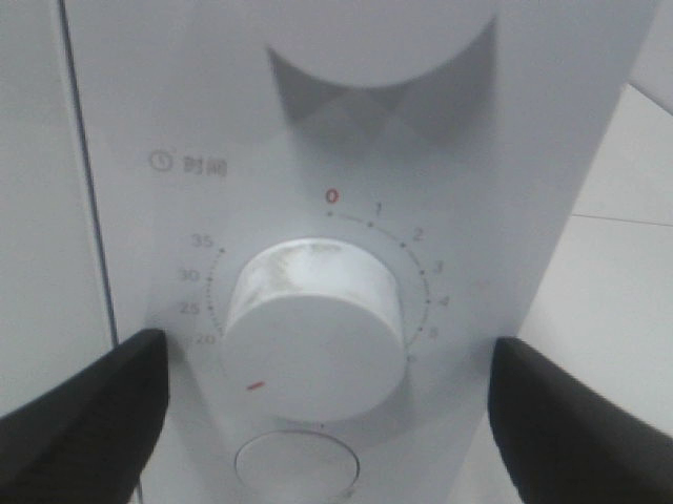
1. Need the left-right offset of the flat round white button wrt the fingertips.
1.1 cm left, roughly.
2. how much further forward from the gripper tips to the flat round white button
The flat round white button: 1.2 cm.
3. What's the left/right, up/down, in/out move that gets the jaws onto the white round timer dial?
The move is 0.5 cm left, 1.9 cm up and 1.6 cm back.
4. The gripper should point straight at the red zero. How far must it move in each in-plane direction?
Move 0.1 cm left and 4.3 cm up.
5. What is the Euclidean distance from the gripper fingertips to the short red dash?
Looks like 2.3 cm.
